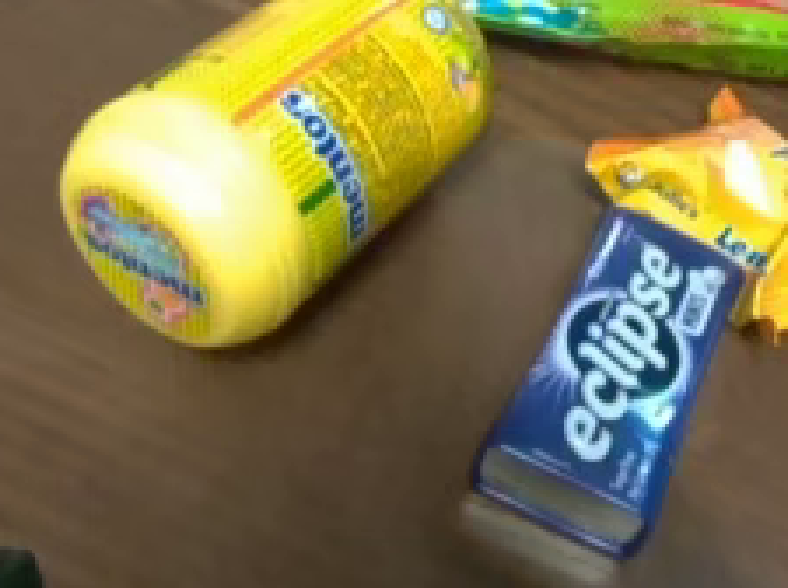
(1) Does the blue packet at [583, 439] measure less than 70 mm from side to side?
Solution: yes
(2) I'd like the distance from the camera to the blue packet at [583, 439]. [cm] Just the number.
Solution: 23.6
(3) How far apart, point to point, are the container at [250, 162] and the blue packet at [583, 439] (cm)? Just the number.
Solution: 8.8
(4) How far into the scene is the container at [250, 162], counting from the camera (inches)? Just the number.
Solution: 8.7
